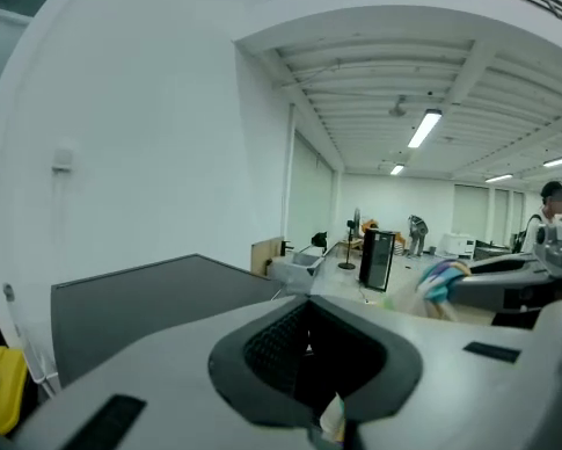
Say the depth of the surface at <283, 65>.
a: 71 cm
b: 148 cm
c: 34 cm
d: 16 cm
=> b
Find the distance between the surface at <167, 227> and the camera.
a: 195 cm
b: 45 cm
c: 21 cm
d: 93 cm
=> d
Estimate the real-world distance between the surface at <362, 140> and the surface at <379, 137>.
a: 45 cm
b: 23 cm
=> a
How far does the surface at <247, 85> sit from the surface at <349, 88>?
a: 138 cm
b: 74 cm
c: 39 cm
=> a
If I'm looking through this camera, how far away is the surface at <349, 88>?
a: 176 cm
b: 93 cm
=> a
